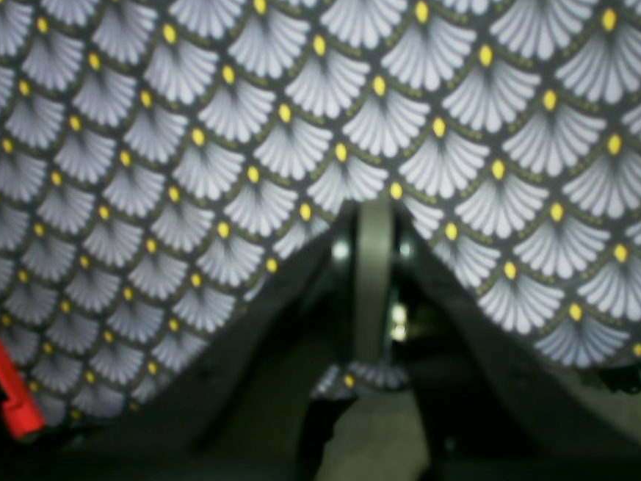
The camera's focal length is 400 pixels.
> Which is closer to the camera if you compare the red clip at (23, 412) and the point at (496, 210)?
the point at (496, 210)
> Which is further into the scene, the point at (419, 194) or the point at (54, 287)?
the point at (54, 287)
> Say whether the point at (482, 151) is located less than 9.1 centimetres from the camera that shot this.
no
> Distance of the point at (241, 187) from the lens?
17.6 centimetres
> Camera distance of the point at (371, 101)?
15.3 centimetres
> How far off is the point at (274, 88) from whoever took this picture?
16.3 centimetres
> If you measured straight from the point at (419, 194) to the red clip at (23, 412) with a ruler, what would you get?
24.9 centimetres
